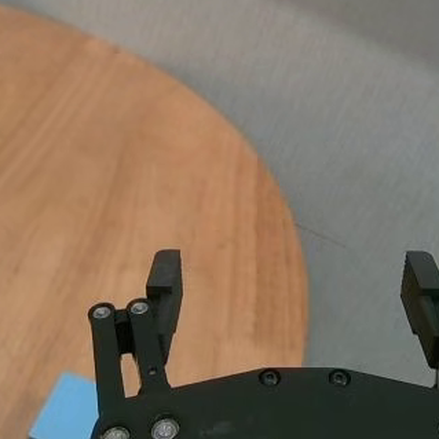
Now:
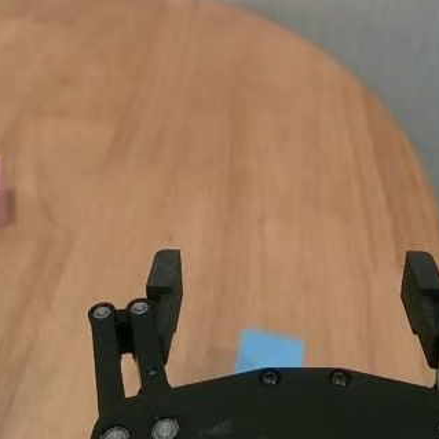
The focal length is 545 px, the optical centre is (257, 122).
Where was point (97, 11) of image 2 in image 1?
[8, 40]
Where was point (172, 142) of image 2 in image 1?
[48, 176]
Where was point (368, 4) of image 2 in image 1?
[279, 85]
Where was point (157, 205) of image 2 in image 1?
[12, 235]
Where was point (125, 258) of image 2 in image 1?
out of view
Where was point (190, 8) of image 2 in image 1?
[106, 57]
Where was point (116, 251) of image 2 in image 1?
out of view
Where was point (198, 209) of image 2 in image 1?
[56, 247]
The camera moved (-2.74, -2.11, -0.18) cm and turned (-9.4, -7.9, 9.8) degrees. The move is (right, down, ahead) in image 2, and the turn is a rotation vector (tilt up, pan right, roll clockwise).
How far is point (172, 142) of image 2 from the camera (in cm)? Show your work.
In image 1: (48, 176)
Lens distortion: small
With the camera's turn undone = (48, 176) rotated by (9.4, 7.9, -9.8) degrees = (135, 113)
Disparity in x = 135 - 172 = -37 px
Pixels from centre = 135 - 257 = -122 px
Depth = (focal length * move right - pixels from centre * move ahead) / disparity = (545 * (-2.74) - (-122) * (-0.18)) / (-37) = (-1493.3 - 21.96) / (-37) = -1515.26 / (-37) = 41.0 cm
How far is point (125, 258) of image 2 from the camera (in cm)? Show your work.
In image 1: out of view, so can't triangulate
Depth by eye ~ 31.7 cm
